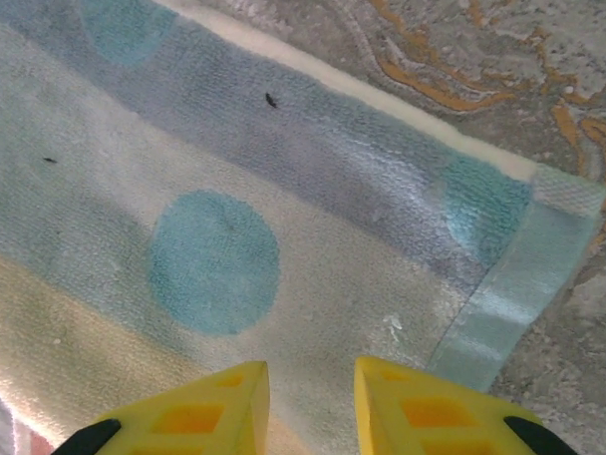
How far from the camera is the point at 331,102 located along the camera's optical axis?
0.108m

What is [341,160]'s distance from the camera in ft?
0.353

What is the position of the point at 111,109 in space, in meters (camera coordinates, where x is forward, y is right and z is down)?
(0.131, -0.064, -0.040)

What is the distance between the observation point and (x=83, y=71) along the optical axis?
0.133 metres

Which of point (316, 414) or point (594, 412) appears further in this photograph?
point (316, 414)

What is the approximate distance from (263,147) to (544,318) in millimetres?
87

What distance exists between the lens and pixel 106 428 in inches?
2.46

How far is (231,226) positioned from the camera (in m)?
0.119

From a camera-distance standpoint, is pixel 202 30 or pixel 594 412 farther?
pixel 202 30

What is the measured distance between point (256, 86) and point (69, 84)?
0.072 m

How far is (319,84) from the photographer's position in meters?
0.108

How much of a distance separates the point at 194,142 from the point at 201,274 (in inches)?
1.64

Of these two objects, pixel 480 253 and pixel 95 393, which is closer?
pixel 480 253

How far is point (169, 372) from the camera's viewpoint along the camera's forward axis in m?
0.126

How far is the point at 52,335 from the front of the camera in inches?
5.44

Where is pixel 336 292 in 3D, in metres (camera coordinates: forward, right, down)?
(0.110, 0.009, 0.019)

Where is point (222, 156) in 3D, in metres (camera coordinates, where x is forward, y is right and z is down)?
(0.119, -0.024, -0.022)

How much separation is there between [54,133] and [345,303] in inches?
4.66

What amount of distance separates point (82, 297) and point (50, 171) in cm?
4.7

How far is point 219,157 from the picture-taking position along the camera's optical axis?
11.9cm

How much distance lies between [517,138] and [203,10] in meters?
0.097
